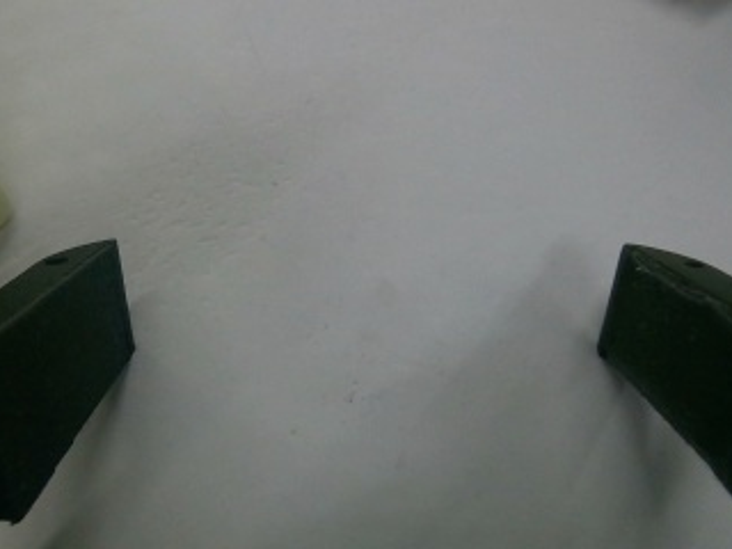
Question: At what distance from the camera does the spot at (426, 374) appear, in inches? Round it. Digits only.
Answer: 4

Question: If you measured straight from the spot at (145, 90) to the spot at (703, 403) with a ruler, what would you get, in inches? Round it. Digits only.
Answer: 5

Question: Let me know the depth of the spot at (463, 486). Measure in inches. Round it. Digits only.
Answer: 3

